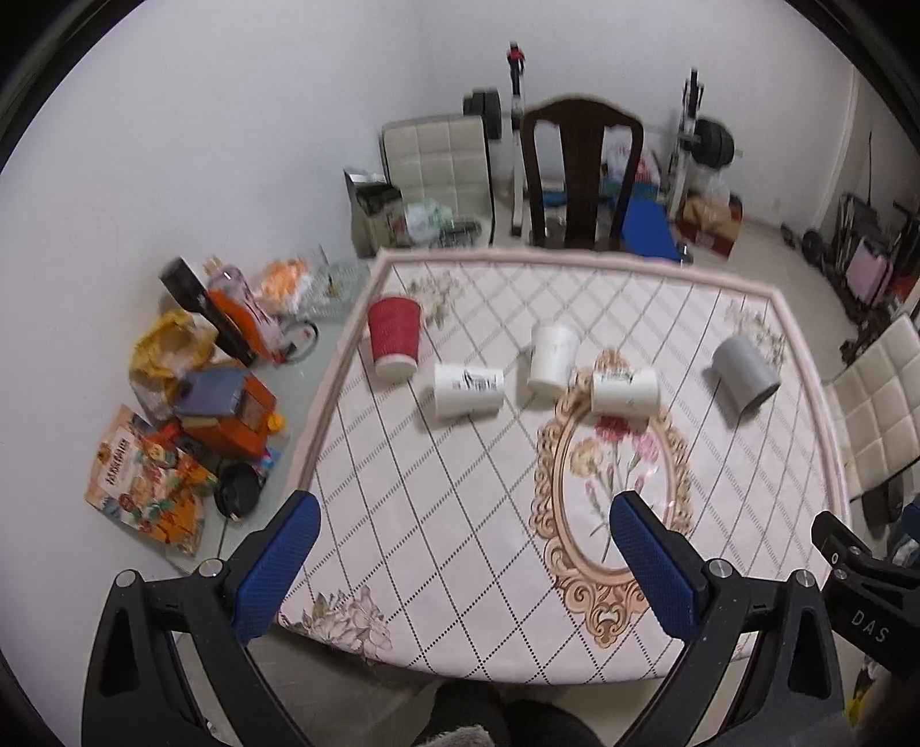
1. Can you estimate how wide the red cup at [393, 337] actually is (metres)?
around 0.074 metres
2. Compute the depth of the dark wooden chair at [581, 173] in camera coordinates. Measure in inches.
around 39.0 inches
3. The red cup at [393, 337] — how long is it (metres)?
around 0.131 metres
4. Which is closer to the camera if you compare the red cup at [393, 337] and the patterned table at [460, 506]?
the patterned table
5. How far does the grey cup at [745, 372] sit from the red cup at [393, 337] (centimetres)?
around 51.7 centimetres
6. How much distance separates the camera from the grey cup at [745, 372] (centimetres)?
around 38.6 centimetres
